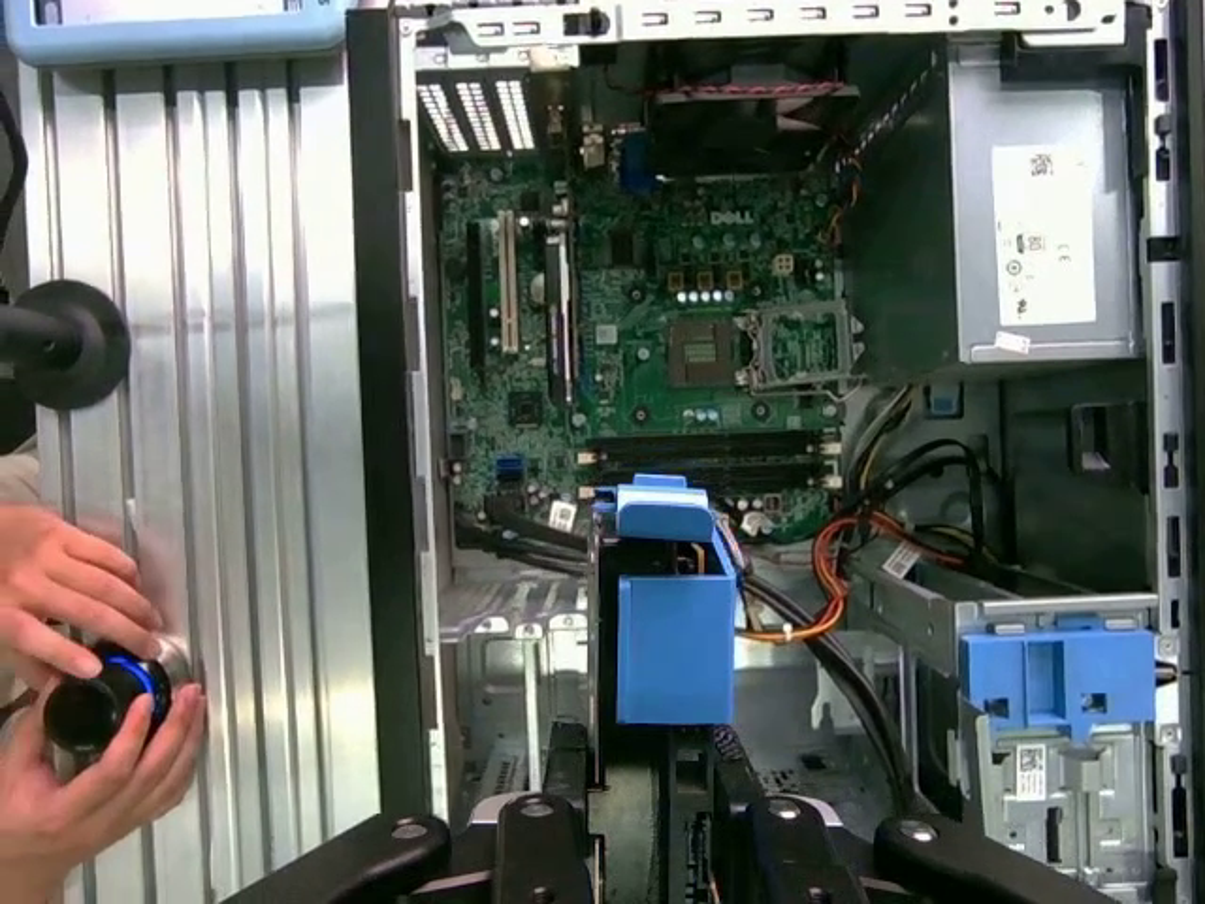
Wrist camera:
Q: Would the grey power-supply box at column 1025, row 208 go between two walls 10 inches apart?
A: yes
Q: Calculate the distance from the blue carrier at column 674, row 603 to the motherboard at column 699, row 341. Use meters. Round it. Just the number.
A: 0.35
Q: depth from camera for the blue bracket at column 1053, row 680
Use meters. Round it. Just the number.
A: 0.32
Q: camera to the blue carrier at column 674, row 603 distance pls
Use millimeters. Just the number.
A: 127
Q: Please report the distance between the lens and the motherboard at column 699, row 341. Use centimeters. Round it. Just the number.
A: 46
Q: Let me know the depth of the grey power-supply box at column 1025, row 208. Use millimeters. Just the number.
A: 324
